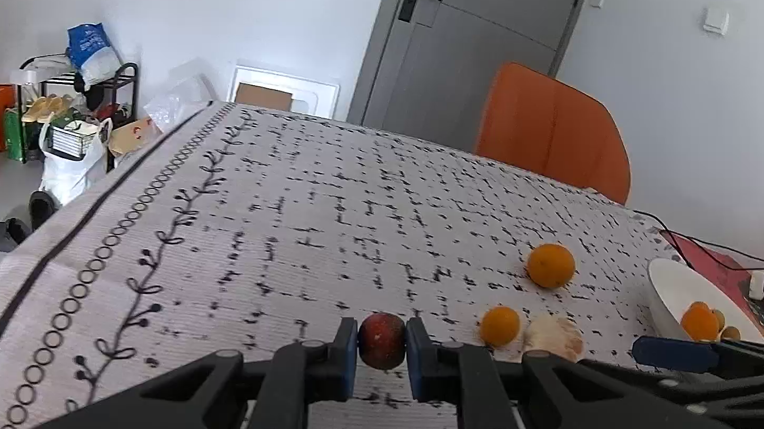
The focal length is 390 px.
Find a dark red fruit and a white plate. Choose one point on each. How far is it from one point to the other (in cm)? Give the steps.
Dark red fruit: pixel (380, 335), depth: about 12.9 cm
White plate: pixel (675, 287), depth: about 32.5 cm
Gap in the image plane: about 30.8 cm
Depth gap = 32.5 - 12.9 = 19.6 cm
Distance = sqrt(gap in the image plane^2 + depth gap^2) = sqrt(30.8^2 + 19.6^2) = 36.5 cm
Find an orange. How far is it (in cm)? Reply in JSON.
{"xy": [549, 266], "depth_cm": 27.8}
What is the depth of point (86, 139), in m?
1.112
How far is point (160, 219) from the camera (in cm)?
22.0
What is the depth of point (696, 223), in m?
0.855
